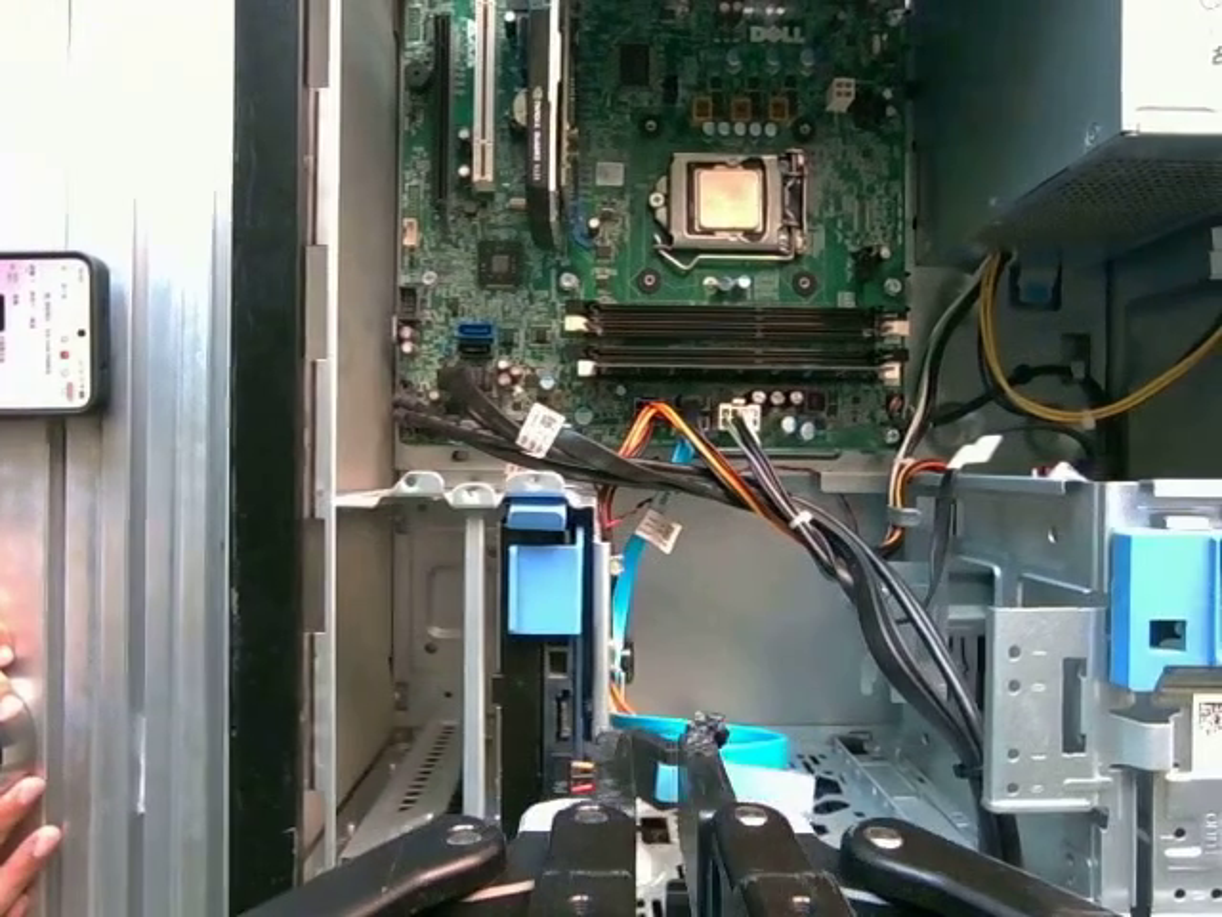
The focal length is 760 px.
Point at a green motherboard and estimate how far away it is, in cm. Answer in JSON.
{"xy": [652, 201], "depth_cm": 35.9}
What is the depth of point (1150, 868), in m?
0.222
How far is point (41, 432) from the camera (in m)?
0.371
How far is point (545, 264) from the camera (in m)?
0.360
